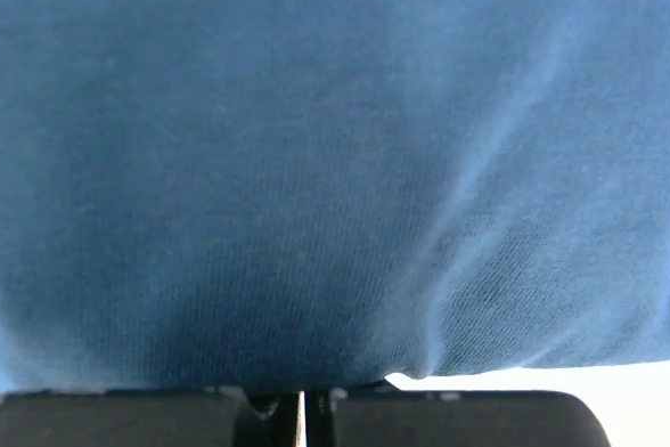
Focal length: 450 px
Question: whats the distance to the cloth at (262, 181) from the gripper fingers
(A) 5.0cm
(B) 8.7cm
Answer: B

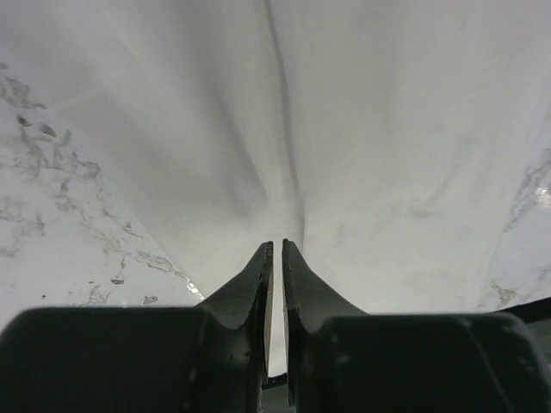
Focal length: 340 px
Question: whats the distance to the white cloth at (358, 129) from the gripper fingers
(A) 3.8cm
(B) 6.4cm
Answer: B

